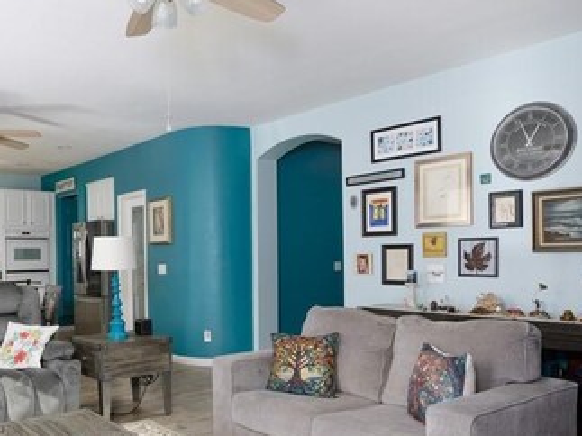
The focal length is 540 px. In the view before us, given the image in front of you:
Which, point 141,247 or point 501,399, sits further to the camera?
point 141,247

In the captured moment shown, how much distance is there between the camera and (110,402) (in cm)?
390

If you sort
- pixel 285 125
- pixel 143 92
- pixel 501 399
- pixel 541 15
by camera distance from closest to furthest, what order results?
pixel 501 399 → pixel 541 15 → pixel 143 92 → pixel 285 125

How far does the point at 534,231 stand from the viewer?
13.7 feet

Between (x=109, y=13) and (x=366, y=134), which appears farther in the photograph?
(x=366, y=134)

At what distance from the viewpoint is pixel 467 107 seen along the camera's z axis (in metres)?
4.56

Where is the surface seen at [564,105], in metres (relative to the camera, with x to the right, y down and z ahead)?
(1.77, -0.72, 4.12)

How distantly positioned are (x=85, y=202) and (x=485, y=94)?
18.4ft

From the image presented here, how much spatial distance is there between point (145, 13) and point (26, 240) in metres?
6.93

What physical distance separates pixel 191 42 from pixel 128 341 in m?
2.16

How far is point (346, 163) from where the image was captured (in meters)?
5.31

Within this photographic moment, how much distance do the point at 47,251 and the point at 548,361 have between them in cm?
742

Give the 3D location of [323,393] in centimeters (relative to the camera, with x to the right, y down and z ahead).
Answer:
(16, 95, 290)

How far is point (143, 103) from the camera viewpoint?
16.5ft

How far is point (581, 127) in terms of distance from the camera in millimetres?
4036

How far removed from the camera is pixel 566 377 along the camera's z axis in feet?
12.1

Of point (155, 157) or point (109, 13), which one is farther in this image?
point (155, 157)

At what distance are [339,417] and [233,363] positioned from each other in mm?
727

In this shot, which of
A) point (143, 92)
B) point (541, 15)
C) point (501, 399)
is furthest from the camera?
point (143, 92)

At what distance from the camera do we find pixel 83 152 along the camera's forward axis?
7126 millimetres

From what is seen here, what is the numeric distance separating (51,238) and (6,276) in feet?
3.27

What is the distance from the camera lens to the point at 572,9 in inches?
146

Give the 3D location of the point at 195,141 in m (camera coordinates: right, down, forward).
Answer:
(-1.09, -0.84, 6.04)
